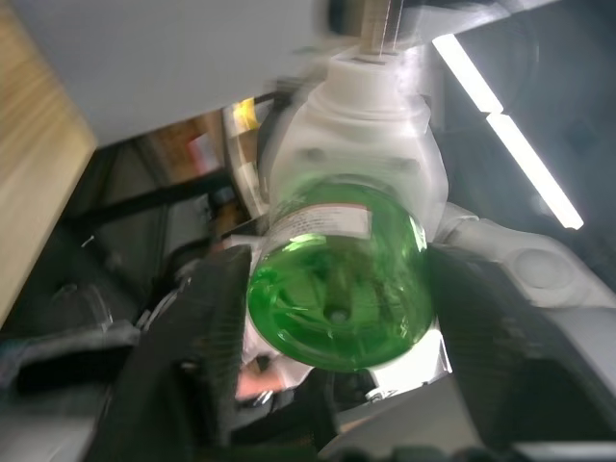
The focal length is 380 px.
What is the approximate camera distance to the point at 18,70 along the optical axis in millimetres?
390

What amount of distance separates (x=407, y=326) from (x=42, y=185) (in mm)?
386

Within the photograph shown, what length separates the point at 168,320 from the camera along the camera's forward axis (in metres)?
0.069

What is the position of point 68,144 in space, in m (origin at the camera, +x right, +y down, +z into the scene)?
(-0.264, -0.093, 0.426)

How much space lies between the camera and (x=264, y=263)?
0.318 feet

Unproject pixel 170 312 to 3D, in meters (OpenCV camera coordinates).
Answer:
(-0.025, 0.016, 0.070)

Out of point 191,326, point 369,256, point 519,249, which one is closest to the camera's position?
point 191,326

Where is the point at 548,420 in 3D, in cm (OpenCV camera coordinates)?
(4.0, 3.1, 6.1)

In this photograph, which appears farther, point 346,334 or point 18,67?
point 18,67

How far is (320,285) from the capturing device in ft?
0.320

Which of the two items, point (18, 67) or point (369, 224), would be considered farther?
point (18, 67)

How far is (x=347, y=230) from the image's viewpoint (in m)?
0.095

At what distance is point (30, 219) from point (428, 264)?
355mm

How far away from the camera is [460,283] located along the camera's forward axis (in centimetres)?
8.0

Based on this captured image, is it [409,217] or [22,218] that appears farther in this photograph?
[22,218]

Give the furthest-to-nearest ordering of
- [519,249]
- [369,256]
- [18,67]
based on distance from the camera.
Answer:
[18,67], [519,249], [369,256]

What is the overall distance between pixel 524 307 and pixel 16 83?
0.476 metres

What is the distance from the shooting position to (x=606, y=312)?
0.248 metres

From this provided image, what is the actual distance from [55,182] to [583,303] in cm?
46.2

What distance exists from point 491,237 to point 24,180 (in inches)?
15.83

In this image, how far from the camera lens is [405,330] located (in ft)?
0.311

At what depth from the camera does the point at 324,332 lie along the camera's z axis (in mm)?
102
